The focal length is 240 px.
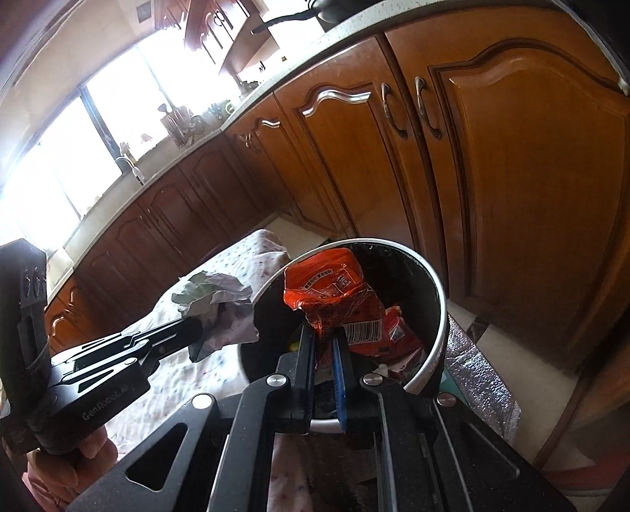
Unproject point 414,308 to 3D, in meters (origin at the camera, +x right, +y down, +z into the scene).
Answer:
(0.104, 0.042, 0.250)

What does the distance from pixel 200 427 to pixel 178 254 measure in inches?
65.18

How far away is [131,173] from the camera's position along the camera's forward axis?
1.40 metres

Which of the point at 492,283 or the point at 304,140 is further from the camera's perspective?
the point at 304,140

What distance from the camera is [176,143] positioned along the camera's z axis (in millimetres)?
1433

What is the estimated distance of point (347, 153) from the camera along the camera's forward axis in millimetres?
560

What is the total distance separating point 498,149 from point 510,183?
58 mm

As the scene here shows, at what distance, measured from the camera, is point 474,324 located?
22.99 inches

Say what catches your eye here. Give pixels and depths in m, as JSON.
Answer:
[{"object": "white barcode panel", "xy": [364, 332], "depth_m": 0.128}]

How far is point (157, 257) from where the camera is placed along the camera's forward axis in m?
1.35

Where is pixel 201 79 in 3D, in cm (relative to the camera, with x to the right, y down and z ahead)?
(-104.3, -168.2, 144.5)

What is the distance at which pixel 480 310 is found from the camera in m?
0.54

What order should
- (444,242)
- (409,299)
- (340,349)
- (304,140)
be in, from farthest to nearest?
1. (304,140)
2. (444,242)
3. (409,299)
4. (340,349)

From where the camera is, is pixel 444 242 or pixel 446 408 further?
pixel 444 242

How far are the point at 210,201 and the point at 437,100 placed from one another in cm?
146.4

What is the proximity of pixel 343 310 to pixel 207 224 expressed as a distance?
157.2 cm

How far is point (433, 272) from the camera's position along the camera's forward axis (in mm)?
193

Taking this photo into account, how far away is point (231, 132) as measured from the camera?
3.789 ft
